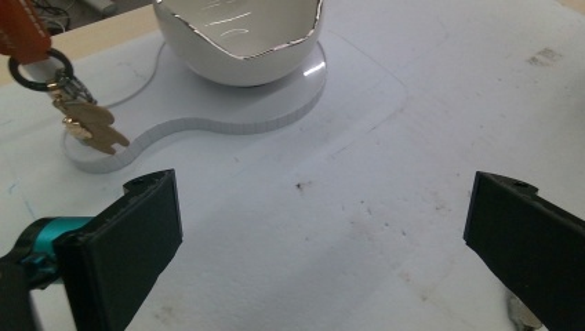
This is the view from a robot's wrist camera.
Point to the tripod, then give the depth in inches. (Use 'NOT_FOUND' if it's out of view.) NOT_FOUND
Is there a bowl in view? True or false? True.
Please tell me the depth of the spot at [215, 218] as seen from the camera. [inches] ~8.9 inches.
